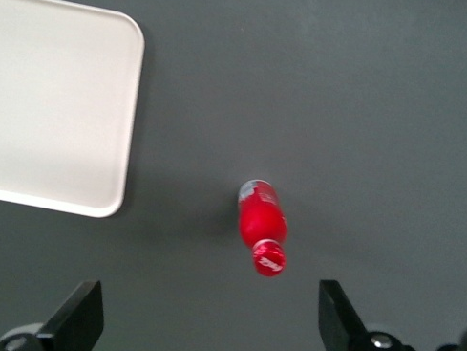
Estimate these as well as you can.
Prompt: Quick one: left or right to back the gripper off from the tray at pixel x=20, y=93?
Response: Right

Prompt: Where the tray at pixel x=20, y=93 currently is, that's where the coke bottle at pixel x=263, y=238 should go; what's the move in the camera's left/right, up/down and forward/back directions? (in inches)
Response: Left 11.8 inches, up 6.3 inches, forward 4.6 inches

